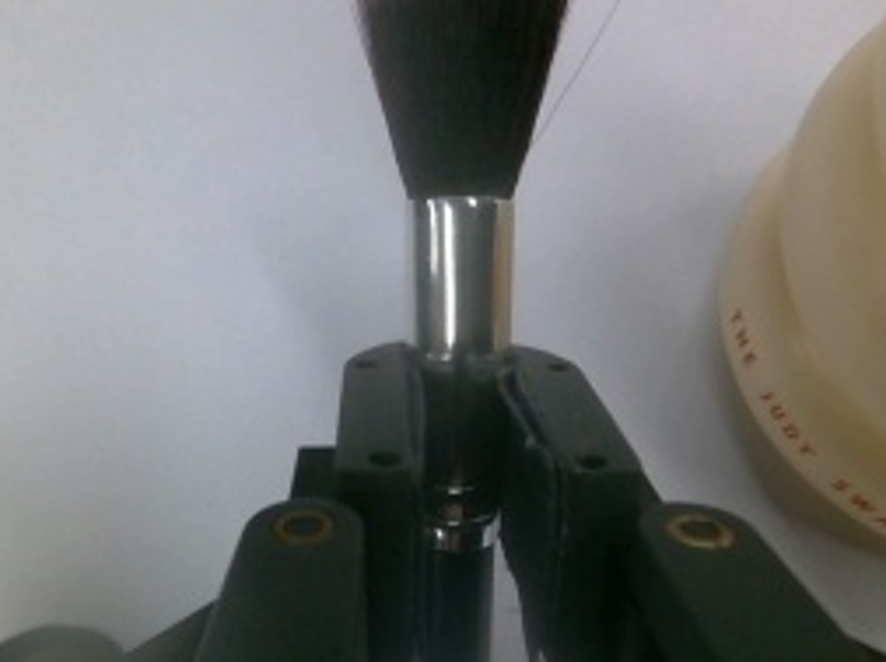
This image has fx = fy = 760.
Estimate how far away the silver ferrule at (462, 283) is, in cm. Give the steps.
Real size ≈ 1.8 cm
Edges: (462, 197), (462, 355)
Size in pixels = 355 - 197 = 158 px
Depth = focal length * real size / size in pixels = 760 * 1.8 / 158 = 8.7 cm
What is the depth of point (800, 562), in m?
0.156
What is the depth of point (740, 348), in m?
0.152
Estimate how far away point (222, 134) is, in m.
0.200
